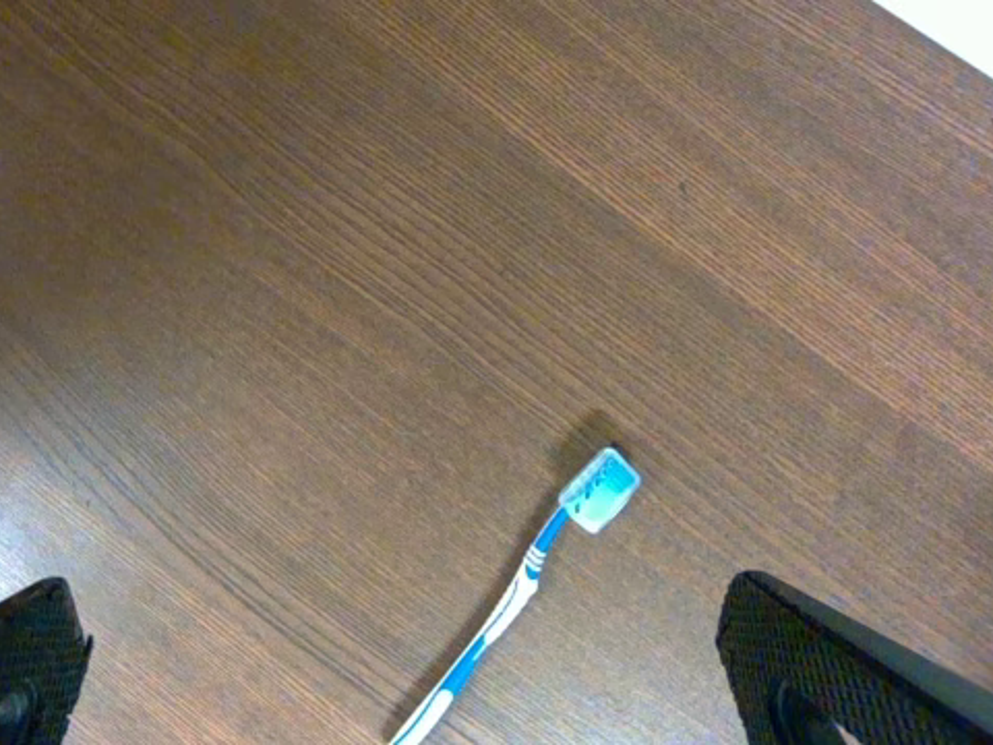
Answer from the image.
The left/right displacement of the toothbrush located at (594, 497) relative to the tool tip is 0.087 m right.
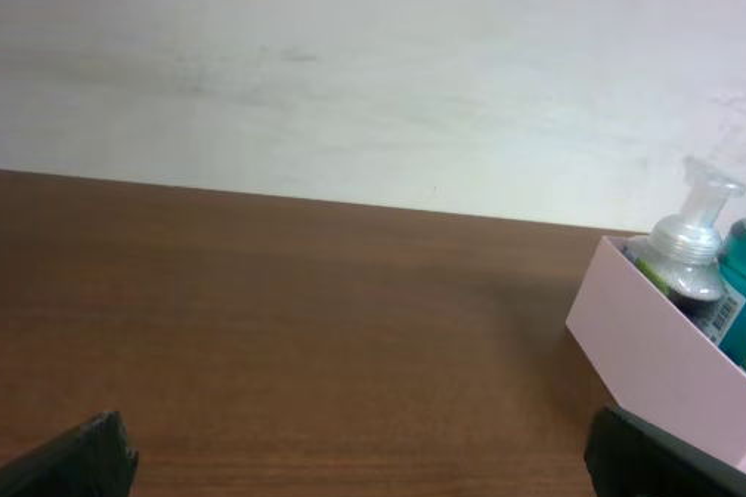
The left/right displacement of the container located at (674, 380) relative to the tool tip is 0.203 m right.
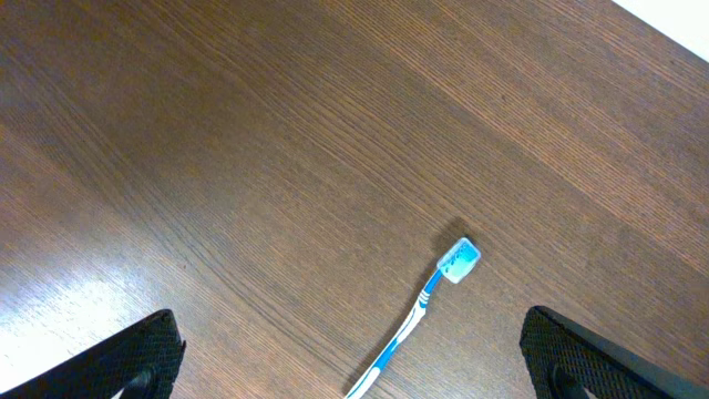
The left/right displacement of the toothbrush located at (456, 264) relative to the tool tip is 0.089 m right.
